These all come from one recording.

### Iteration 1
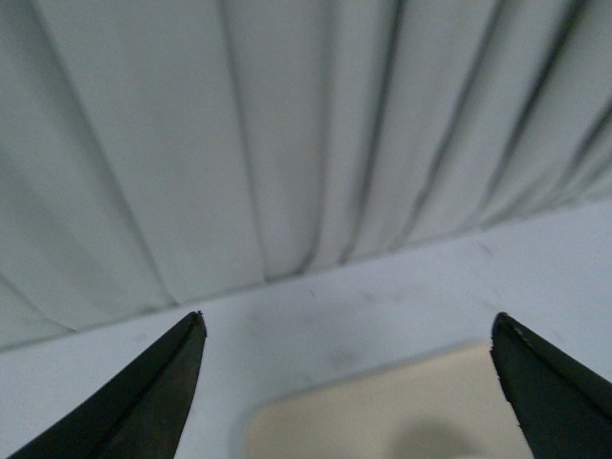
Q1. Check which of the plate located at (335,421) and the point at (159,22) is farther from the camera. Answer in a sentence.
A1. Measured from the camera, the farther of the plate located at (335,421) and the point at (159,22) is the plate located at (335,421).

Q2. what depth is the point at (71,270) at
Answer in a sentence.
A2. The point at (71,270) appears at a camera distance of 36.5cm.

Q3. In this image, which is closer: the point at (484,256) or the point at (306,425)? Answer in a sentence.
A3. Of the two, the point at (484,256) and the point at (306,425), the one nearest the camera is the point at (306,425).

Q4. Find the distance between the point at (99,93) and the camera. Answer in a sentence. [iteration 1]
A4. The z-distance from the camera to the point at (99,93) is 23.3cm.


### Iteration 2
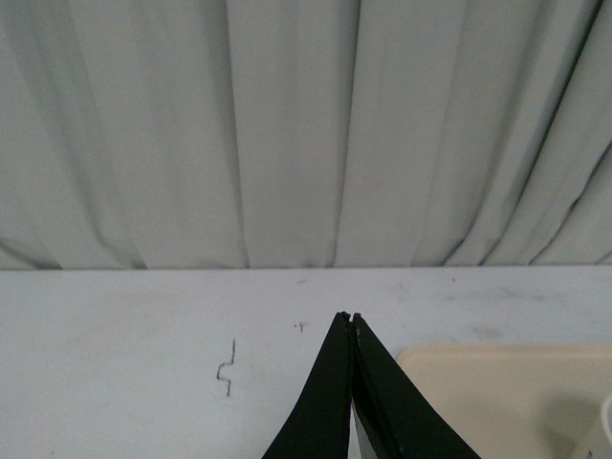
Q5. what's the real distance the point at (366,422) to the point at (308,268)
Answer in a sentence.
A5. Going straight from the point at (366,422) to the point at (308,268) covers 46.0cm.


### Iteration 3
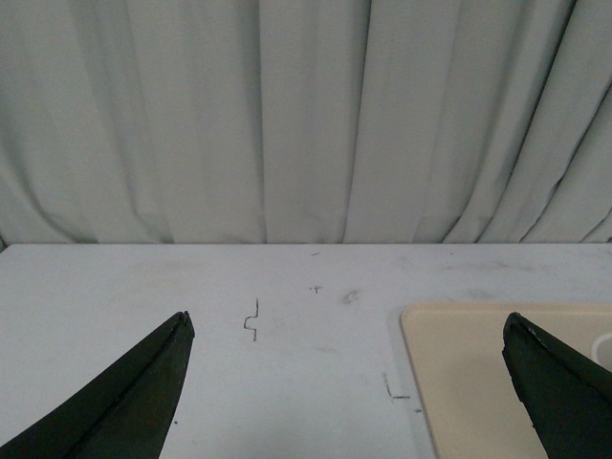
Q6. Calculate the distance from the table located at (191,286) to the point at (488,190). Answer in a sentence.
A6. The table located at (191,286) and the point at (488,190) sit about 43.3cm from each other.

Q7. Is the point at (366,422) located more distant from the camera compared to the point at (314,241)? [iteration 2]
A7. no

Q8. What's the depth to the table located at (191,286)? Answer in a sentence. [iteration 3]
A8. The table located at (191,286) is at a depth of 50.9cm.

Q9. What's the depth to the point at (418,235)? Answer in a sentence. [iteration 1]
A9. The range from the camera to the point at (418,235) is 47.1cm.

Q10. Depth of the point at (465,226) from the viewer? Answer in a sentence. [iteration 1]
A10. In camera coordinates, the point at (465,226) has a depth of 48.2cm.

